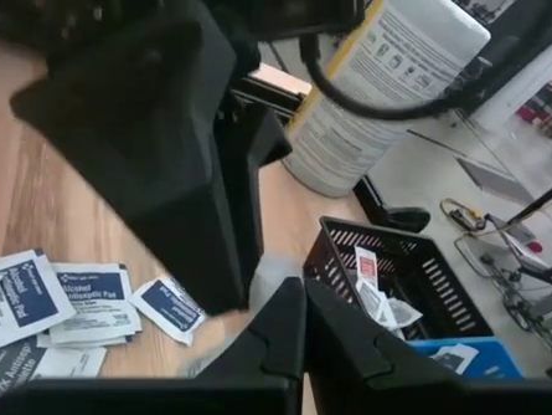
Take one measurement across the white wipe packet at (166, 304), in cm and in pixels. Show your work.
True size ~ 4.3 cm
Edges: (145, 283), (192, 330)
Size in the image = sqrt((192 - 145)**2 + (330 - 283)**2) = 66 px
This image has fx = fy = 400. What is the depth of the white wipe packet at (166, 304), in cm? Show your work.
Distance = focal length * true size / size in the image = 400 * 4.3 / 66 = 26.1 cm
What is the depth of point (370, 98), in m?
0.380
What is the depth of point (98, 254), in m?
0.255
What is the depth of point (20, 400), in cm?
3.5
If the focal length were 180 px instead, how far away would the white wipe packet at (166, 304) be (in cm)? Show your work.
Distance = focal length * true size / size in the image = 180 * 4.3 / 66 = 11.7 cm
